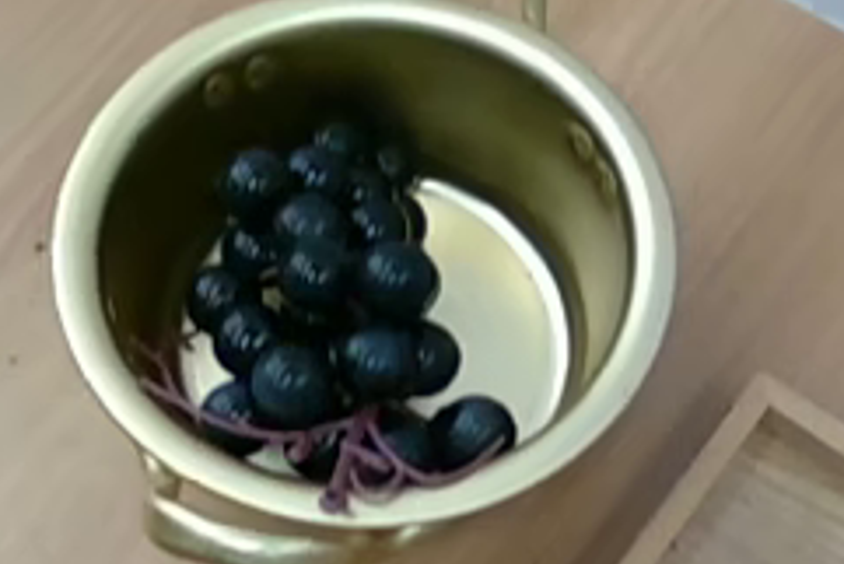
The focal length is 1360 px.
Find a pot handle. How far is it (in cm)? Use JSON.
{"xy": [309, 562], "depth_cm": 30.2}
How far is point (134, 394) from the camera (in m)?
0.338
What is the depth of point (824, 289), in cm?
44.1
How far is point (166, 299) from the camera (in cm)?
39.4
